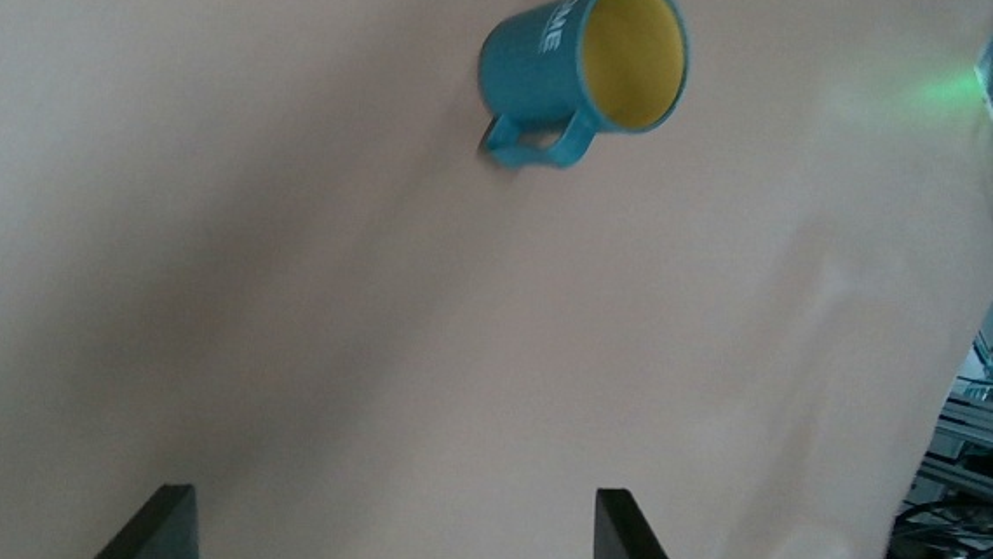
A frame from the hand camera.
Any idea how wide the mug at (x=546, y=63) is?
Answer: Probably around 7.4 cm.
